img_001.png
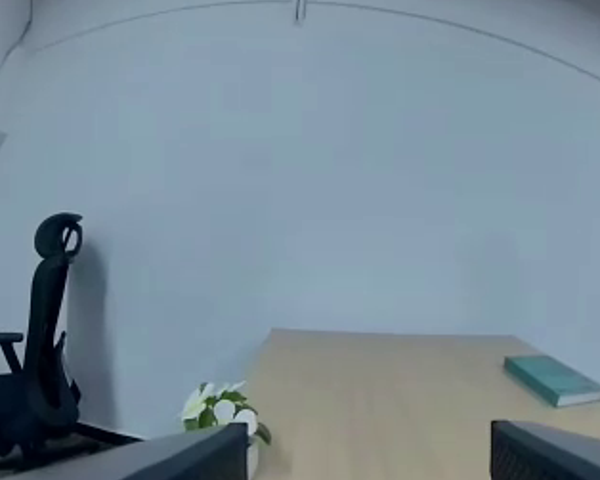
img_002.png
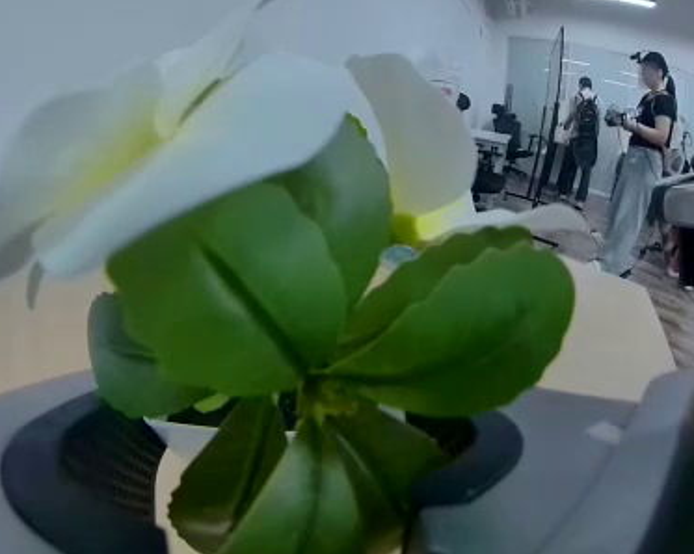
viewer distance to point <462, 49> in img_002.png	236 cm
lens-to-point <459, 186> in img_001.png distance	103 cm
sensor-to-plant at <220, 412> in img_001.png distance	30 cm
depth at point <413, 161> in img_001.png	105 cm
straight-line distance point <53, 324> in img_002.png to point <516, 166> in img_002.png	558 cm
